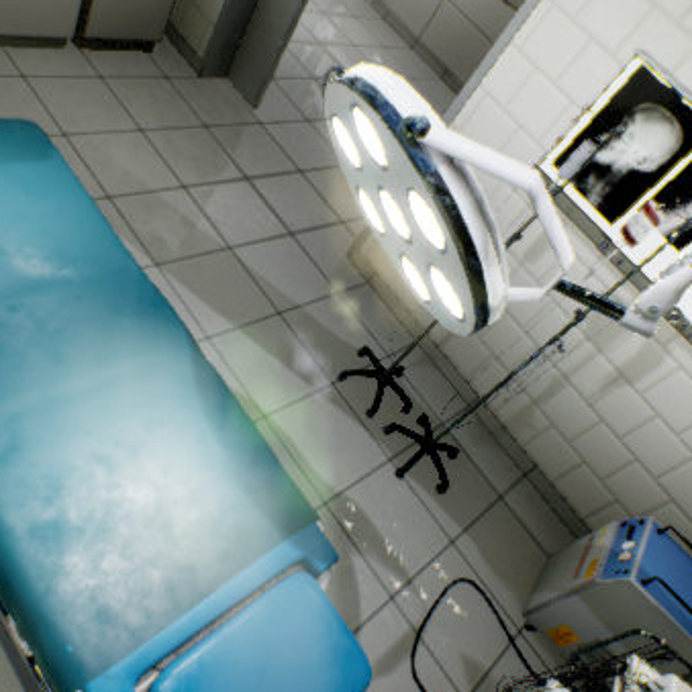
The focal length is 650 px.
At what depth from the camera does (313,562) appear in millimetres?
1830

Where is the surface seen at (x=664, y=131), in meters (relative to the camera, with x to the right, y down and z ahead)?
(1.34, -0.91, 2.77)

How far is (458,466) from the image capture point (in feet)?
11.8

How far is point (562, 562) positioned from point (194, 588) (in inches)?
85.0

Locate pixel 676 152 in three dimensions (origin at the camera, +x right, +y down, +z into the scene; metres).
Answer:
(1.39, -0.82, 2.77)

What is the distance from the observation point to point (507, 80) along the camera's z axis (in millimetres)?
3242

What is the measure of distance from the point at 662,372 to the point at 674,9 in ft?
5.25

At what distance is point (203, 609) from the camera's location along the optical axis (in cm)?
160

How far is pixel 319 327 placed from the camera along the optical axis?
3722mm

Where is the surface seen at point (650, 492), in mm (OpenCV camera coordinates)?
(1547, 743, 3391)

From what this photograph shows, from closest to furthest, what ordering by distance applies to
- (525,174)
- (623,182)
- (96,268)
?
(525,174), (96,268), (623,182)

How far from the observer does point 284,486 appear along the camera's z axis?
1.92 m

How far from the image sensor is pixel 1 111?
3.50 metres

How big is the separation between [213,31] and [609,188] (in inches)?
117

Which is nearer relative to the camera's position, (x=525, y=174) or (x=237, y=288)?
(x=525, y=174)

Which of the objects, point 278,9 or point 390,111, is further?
point 278,9

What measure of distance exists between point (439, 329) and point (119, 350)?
7.82 feet

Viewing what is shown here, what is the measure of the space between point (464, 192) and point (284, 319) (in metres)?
2.57

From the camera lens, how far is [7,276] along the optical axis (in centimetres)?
188

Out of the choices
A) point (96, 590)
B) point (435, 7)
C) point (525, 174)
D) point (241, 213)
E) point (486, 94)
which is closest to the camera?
point (525, 174)

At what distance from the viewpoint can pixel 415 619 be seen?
2.92 metres

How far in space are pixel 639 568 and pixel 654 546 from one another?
187 mm

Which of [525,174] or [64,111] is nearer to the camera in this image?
[525,174]
